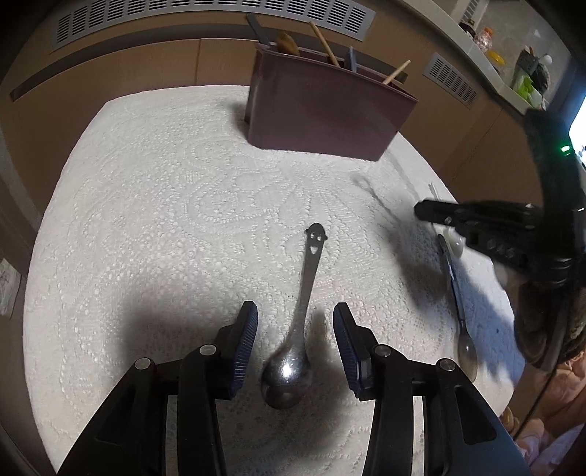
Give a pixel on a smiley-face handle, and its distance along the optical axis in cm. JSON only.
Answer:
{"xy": [308, 278], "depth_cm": 16.5}

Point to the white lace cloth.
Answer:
[164, 220]

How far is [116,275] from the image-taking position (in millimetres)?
124

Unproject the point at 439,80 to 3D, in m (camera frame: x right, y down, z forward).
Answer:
(0.387, -0.440, 0.376)

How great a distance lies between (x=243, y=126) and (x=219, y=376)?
0.276 metres

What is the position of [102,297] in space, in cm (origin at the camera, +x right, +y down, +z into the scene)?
(-13.4, 3.6, 11.3)

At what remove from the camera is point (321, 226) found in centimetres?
19.5

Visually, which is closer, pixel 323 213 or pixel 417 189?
pixel 323 213

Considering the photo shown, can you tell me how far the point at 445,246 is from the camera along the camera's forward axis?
23.5 centimetres

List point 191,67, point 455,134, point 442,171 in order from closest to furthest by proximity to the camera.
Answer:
point 191,67, point 455,134, point 442,171

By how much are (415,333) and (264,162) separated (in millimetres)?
220

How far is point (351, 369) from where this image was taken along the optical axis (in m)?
0.075

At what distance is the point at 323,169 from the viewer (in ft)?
0.794

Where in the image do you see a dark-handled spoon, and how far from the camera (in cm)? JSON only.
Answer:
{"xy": [458, 300], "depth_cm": 19.6}

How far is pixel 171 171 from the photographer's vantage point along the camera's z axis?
185 millimetres

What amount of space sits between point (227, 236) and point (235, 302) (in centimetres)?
5.2

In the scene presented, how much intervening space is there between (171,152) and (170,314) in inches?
6.70

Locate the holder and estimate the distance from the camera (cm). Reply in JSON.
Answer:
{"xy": [322, 110], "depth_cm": 19.9}

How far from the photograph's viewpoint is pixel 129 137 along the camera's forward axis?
0.197 meters

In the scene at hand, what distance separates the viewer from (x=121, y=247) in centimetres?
13.6

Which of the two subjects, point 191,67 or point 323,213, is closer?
point 323,213
